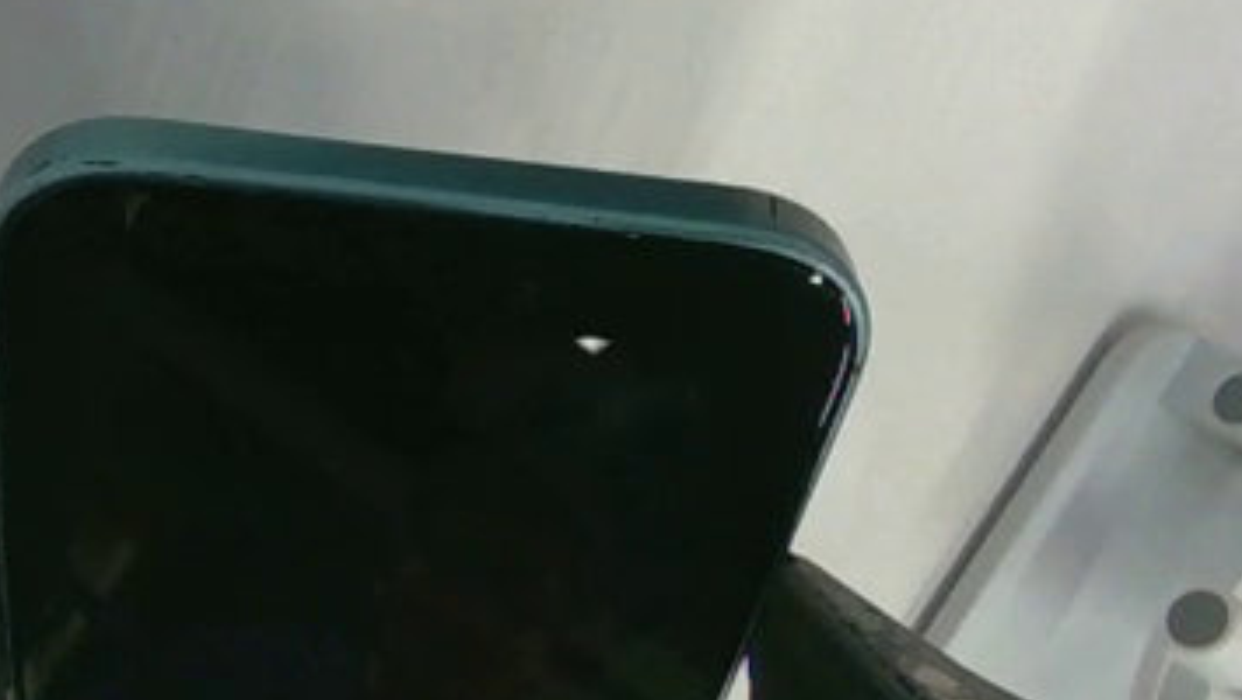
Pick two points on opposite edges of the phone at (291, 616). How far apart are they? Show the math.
Physical size: about 6.8 cm
Opposite edges: (2, 583), (731, 668)
Size in the image = sqrt((731 - 2)^2 + (668 - 583)^2) = 734 px
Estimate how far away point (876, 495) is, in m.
0.240
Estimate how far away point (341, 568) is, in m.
0.139
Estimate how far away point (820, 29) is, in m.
0.201
